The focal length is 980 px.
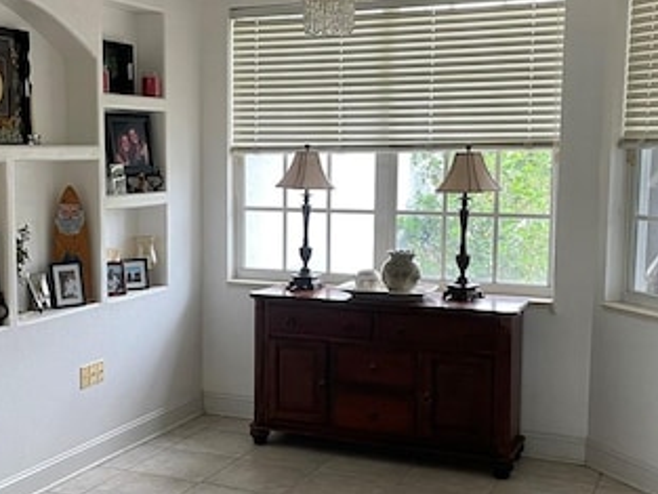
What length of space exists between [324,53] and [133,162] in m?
1.26

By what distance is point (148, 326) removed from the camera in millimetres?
5316

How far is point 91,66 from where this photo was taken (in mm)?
4677

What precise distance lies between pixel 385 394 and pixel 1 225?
82.9 inches

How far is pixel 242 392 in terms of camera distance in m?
5.82

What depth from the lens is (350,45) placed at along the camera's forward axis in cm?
549

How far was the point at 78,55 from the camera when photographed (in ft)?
15.3

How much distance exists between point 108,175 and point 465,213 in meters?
1.83

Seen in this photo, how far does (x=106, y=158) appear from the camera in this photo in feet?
16.1

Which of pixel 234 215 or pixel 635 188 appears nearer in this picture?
pixel 635 188

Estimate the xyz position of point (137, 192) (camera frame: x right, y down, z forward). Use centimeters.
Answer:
(-103, -30, 520)

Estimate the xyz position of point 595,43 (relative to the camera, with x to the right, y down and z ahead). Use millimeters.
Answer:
(1290, -992, 4923)

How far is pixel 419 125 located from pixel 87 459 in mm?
2493

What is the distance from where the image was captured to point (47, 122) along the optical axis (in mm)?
4628

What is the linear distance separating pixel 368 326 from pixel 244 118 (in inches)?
60.3

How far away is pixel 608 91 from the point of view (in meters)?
4.90

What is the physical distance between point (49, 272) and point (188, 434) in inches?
54.7

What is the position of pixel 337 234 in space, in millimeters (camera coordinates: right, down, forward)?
(43, -72, 5657)

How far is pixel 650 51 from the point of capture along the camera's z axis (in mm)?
4715

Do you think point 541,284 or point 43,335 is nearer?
point 43,335
